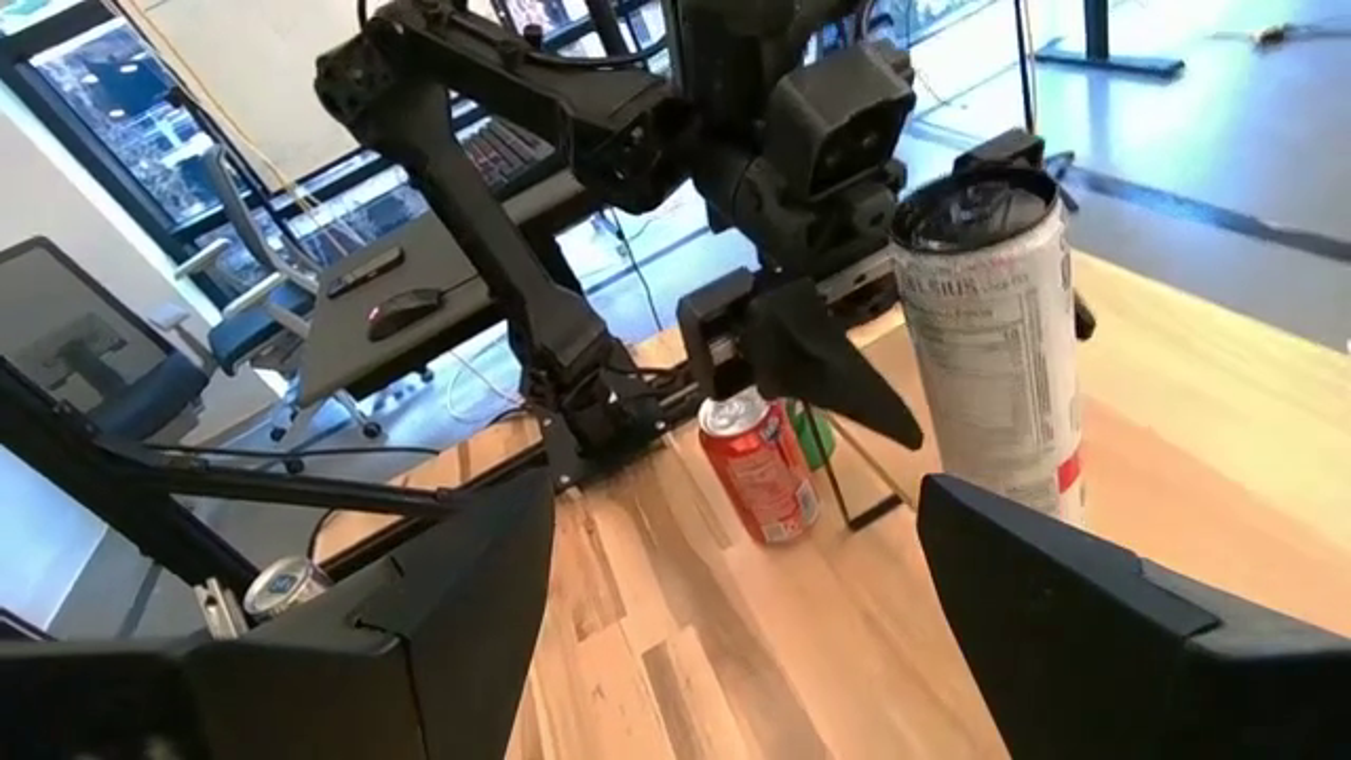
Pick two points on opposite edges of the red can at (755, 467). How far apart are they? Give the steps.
Actual size ≈ 6.1 cm
Edges: (721, 482), (799, 449)
Size in the image = sqrt((799 - 721)^2 + (482 - 449)^2) = 85 px
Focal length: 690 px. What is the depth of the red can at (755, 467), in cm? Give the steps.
Distance from the camera = focal length * actual size / size in the image = 690 * 6.1 / 85 = 49.5 cm
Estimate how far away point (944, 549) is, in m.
0.10
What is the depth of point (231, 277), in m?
2.95
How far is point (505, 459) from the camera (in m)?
0.78
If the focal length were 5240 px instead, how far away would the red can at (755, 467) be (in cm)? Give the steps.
Distance from the camera = focal length * actual size / size in the image = 5240 * 6.1 / 85 = 376.0 cm
